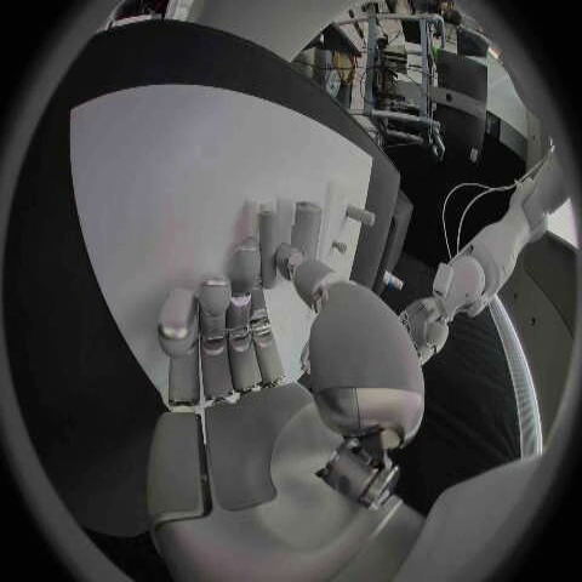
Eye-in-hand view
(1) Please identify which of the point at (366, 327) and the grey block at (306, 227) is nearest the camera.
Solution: point at (366, 327)
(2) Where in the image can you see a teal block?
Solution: Teal block not visible.
